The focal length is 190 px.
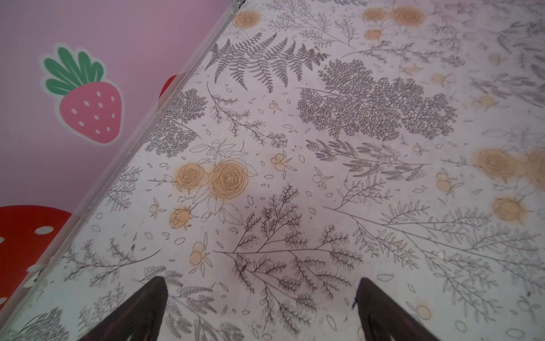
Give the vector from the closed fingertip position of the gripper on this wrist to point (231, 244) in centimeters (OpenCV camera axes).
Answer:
(-3.0, 0.3, 6.6)

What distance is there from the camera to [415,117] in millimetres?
186

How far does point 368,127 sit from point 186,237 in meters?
0.197

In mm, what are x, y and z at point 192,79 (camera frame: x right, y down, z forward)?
(-96, -117, 246)

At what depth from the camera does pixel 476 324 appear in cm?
12.4

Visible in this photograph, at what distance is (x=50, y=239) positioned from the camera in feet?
0.665

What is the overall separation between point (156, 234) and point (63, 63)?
0.185 m

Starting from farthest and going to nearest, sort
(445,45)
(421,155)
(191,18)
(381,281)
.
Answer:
(191,18), (445,45), (421,155), (381,281)

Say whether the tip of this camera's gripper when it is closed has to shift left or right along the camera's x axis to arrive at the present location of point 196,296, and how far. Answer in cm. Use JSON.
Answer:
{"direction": "left", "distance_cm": 5.5}

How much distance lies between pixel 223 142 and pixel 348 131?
128mm

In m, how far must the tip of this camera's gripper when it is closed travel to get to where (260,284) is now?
0.059

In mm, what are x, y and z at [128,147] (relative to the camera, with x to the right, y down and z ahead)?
(-182, -36, 250)

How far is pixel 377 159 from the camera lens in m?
0.174

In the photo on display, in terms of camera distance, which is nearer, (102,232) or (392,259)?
(392,259)

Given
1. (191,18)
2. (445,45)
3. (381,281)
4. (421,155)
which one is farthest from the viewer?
(191,18)

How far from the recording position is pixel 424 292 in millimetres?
133

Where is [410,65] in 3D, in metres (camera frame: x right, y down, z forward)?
(0.159, -0.115, 0.211)

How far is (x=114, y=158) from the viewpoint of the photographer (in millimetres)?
242

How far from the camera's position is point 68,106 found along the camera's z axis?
199 mm

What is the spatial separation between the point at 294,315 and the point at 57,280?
0.684 feet

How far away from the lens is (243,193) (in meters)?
0.177

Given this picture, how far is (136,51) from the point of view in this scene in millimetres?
237

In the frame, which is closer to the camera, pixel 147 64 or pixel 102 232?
pixel 102 232

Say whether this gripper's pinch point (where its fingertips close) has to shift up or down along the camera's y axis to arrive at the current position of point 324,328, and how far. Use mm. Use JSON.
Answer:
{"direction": "down", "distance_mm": 49}

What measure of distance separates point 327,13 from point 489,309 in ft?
1.086

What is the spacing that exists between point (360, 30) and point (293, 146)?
182mm

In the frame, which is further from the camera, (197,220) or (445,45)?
(445,45)
